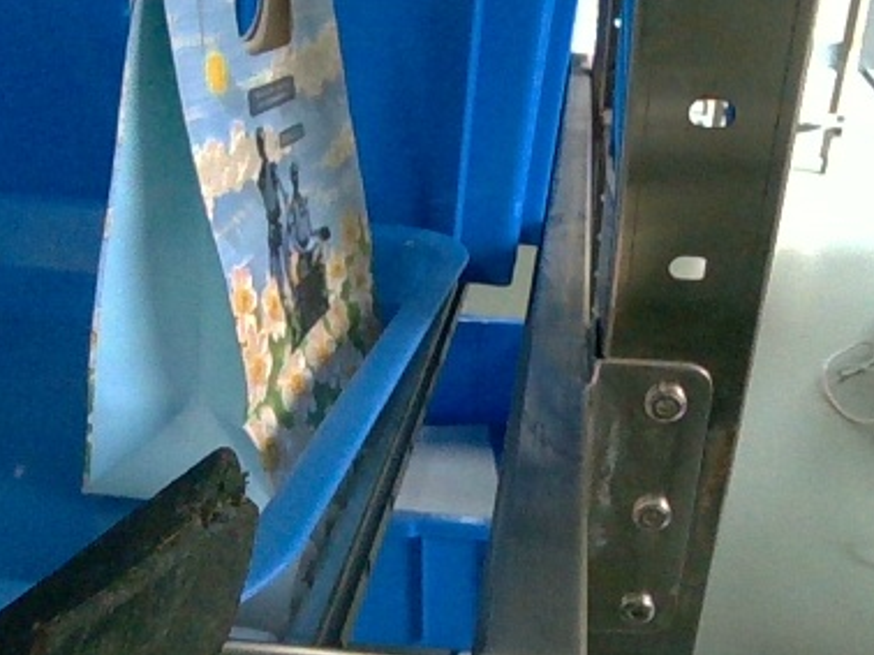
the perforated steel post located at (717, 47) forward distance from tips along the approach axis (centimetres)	17.0
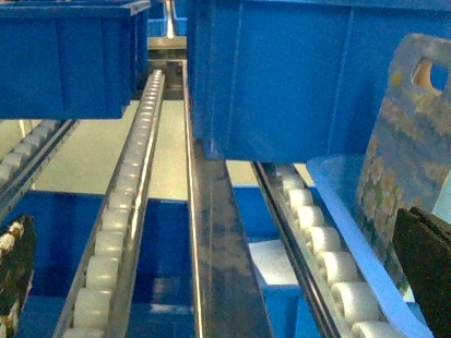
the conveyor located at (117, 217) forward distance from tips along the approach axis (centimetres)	22.5
